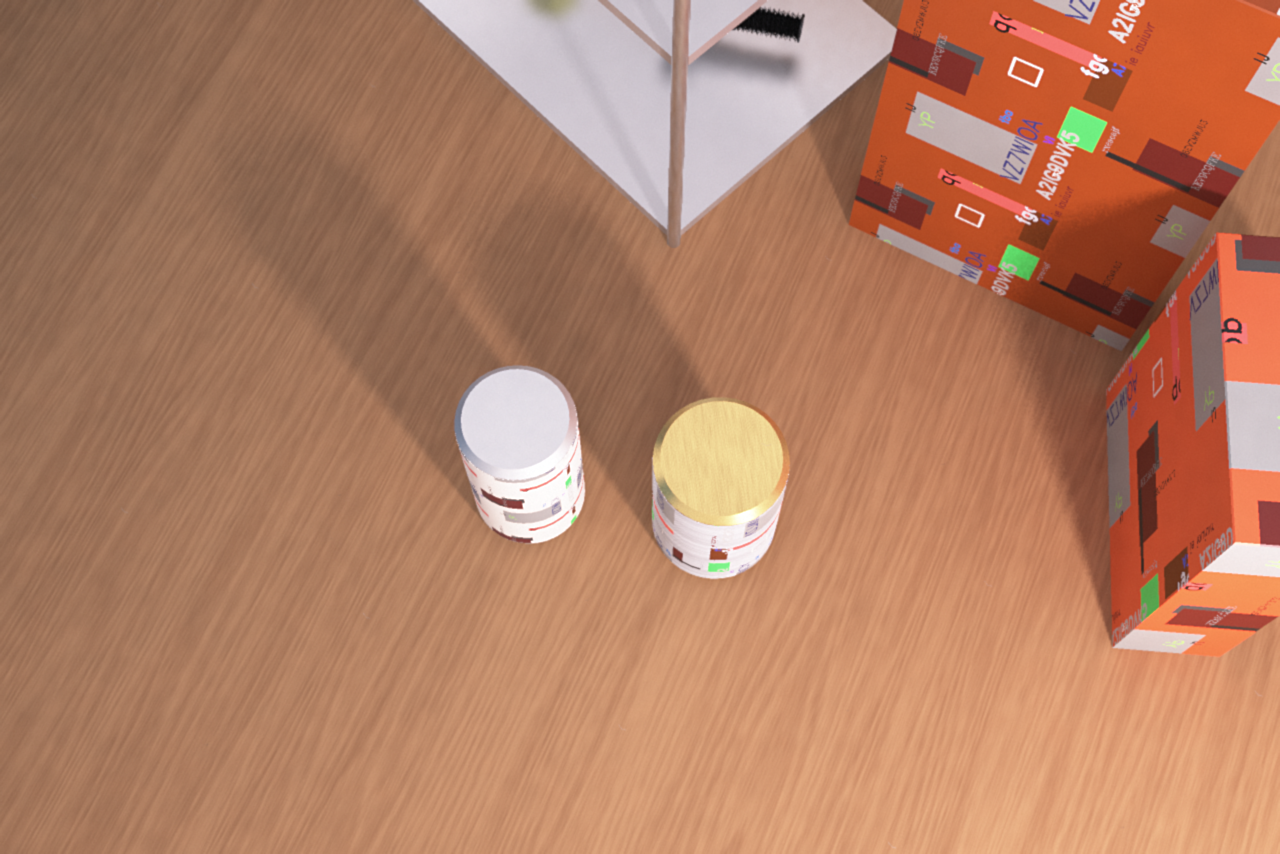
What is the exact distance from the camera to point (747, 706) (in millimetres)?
909

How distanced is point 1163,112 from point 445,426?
1.486 ft

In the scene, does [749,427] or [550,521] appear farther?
[550,521]

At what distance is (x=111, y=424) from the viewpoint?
974 mm

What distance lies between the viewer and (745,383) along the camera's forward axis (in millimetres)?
983

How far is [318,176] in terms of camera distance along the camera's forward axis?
1.038 meters

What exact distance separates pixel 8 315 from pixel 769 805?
1.852 ft

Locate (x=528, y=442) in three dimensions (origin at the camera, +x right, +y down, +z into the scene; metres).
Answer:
(-0.059, 0.008, 0.838)

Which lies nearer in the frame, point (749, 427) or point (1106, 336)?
point (749, 427)

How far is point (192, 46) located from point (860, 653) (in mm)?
605

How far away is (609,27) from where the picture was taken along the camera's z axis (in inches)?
42.16

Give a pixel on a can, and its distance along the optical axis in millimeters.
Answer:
(718,486), 842 millimeters

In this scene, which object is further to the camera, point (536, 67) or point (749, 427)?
point (536, 67)

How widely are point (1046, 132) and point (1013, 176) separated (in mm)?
52

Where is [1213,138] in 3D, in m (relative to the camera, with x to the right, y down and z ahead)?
(0.283, -0.142, 0.777)

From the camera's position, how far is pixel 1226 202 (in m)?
1.029

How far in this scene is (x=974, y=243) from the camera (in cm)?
96.7

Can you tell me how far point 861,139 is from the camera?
3.436 ft
